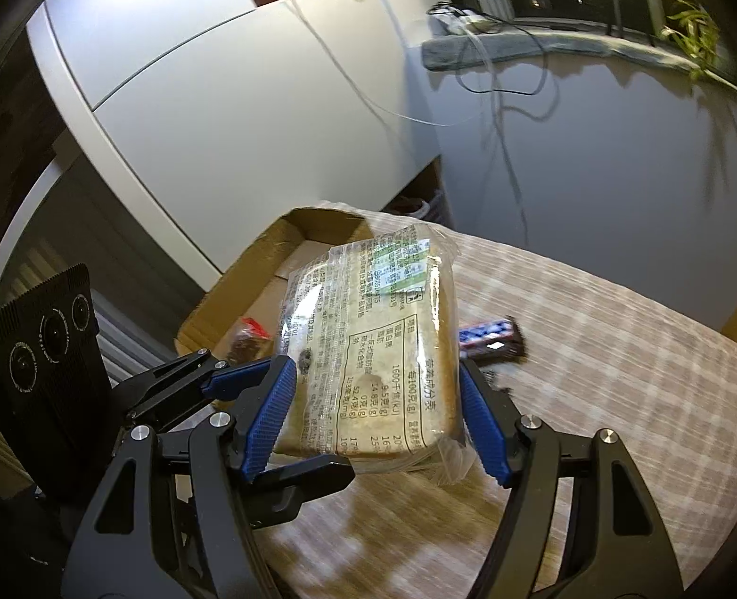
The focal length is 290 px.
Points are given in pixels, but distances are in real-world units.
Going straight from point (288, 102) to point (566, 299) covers 0.501 m.
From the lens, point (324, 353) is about 0.122 m away.
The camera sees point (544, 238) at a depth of 0.678 m.
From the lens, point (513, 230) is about 0.748 m away.
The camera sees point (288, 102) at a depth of 0.404 m.
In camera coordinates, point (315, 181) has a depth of 0.512 m.
